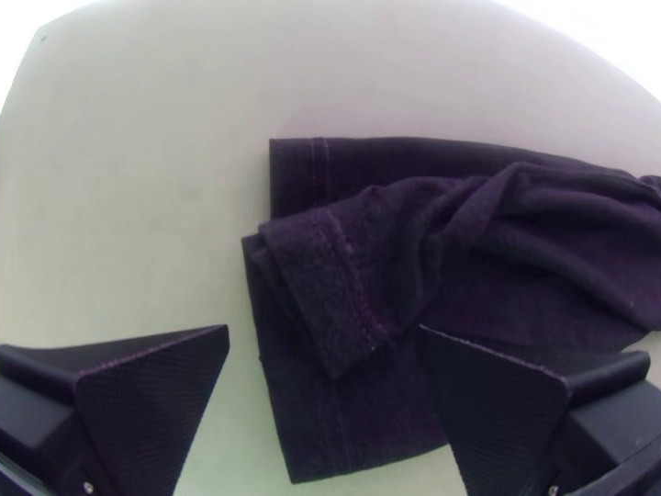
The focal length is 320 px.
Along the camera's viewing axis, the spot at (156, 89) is 0.146 m out.
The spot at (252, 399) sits 0.135 m from the camera.
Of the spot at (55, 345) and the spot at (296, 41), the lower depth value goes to the spot at (55, 345).
